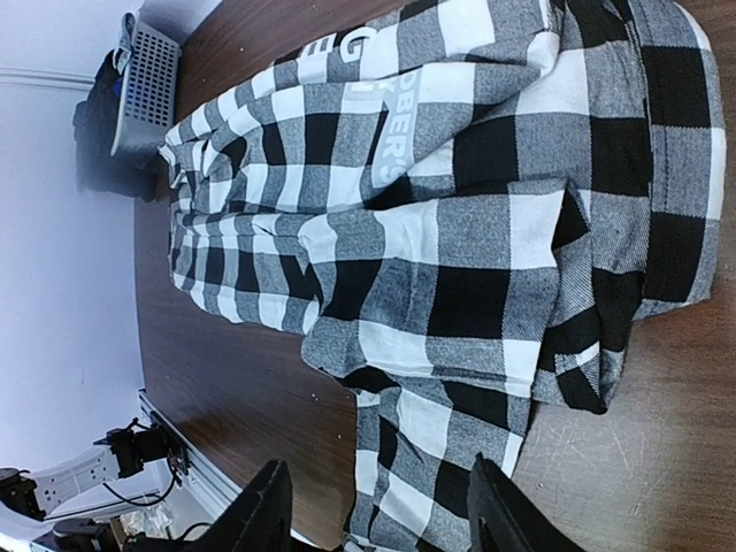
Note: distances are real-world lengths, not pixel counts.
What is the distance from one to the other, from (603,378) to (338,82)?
263 mm

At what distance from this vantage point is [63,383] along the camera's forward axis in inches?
25.78

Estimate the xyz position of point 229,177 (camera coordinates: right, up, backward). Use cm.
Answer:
(-15.2, 10.1, -38.4)

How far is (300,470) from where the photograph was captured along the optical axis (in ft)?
1.155

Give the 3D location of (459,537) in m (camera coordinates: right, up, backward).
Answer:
(0.062, -0.190, -0.232)

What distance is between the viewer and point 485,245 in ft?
0.646

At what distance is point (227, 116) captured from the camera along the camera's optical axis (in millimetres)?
393

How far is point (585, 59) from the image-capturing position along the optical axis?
0.159 m

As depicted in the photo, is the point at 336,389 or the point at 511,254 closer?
the point at 511,254

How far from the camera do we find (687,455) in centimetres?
13.9

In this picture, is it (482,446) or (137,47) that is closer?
(482,446)

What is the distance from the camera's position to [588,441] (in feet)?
0.581

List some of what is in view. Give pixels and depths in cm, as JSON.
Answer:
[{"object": "basket", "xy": [144, 79], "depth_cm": 49.0}, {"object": "checked shirt", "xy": [461, 230], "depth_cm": 20.0}]

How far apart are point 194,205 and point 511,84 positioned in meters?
0.369

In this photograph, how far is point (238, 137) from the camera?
348 millimetres

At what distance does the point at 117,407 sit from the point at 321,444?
723mm

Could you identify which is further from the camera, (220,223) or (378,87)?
(220,223)

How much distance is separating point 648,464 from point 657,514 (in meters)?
0.034
